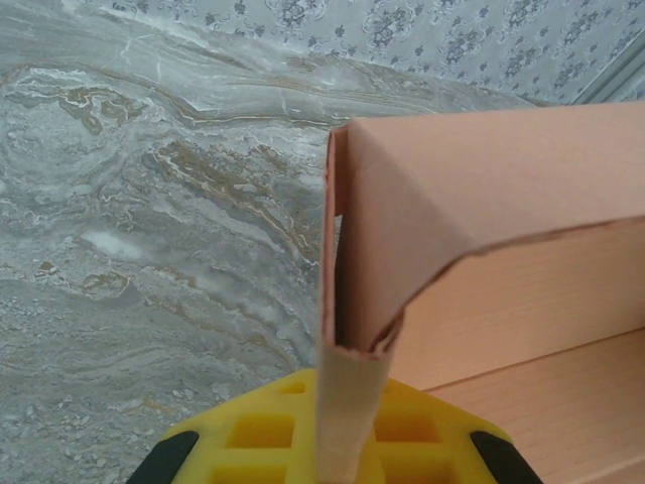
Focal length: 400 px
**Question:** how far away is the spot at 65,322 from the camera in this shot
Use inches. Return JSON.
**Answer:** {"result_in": 7.6}

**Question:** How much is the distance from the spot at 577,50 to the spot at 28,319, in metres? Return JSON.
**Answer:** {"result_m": 0.726}

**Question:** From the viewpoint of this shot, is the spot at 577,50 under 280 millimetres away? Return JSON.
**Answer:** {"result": false}

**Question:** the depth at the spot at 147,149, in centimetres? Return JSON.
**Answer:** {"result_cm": 27.4}

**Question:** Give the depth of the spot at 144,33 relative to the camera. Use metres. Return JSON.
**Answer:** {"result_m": 0.346}

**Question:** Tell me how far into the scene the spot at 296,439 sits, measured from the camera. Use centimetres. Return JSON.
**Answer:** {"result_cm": 6.2}

